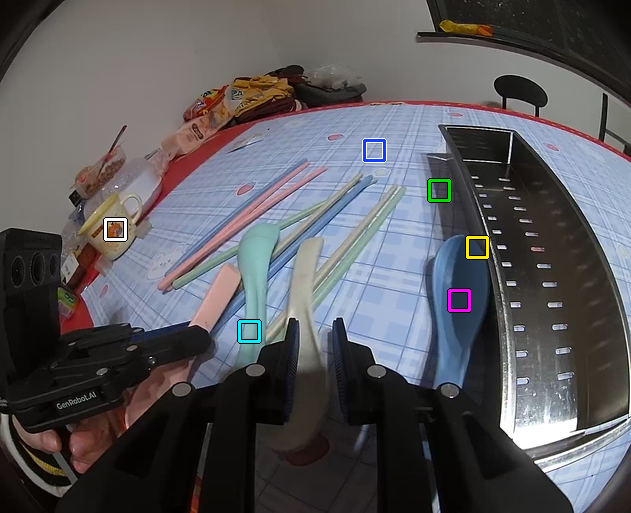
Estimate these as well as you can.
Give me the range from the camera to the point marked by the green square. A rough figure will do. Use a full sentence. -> The point marked by the green square is at a depth of 19 cm.
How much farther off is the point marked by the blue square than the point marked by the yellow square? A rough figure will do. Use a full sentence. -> The point marked by the blue square sits deeper in the scene than the point marked by the yellow square, by 16 cm.
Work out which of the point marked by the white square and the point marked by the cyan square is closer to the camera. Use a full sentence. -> The point marked by the white square and the point marked by the cyan square differ in depth, and the closer of them is the point marked by the cyan square.
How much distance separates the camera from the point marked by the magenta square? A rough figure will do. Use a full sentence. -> Relative to the camera, the point marked by the magenta square sits at a depth of 12 cm.
